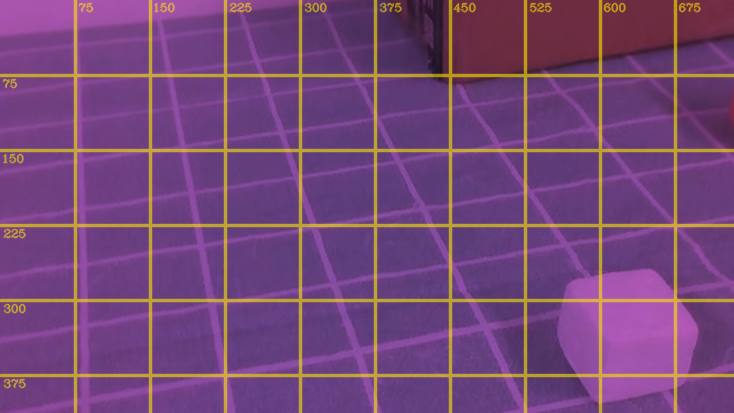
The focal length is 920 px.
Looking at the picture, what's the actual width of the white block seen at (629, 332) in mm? 46 millimetres
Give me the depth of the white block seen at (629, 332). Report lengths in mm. 306 millimetres
